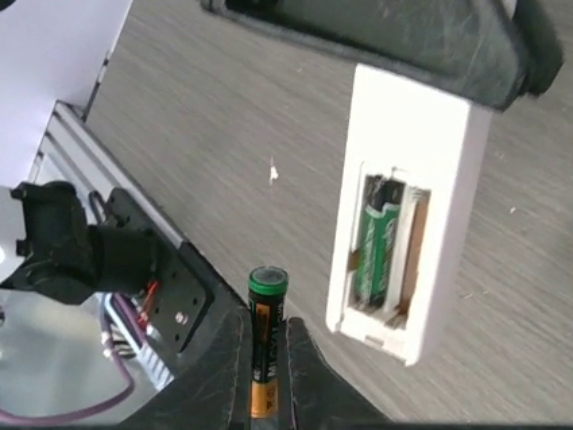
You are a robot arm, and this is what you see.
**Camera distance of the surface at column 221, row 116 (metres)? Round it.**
It's roughly 0.53 m from the lens.

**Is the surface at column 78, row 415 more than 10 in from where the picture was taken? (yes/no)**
yes

